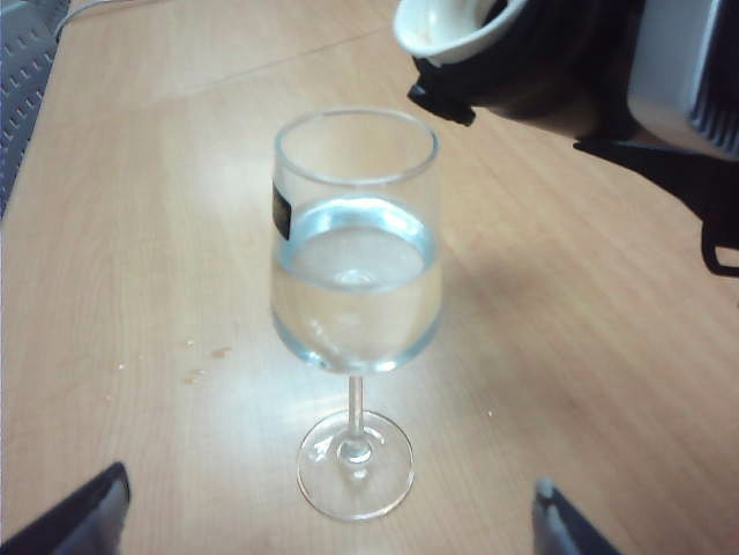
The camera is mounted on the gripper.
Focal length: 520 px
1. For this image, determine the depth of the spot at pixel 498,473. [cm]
32.7 centimetres
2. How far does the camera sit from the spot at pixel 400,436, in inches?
13.4 inches
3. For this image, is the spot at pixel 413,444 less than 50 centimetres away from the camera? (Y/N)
Y
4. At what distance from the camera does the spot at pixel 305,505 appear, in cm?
30.8 centimetres
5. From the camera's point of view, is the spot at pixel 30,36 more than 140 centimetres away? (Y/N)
N
